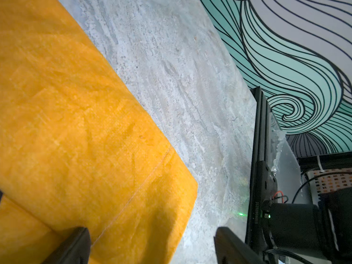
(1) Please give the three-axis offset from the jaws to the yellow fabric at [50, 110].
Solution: left 6.1 cm, up 6.1 cm, forward 3.1 cm
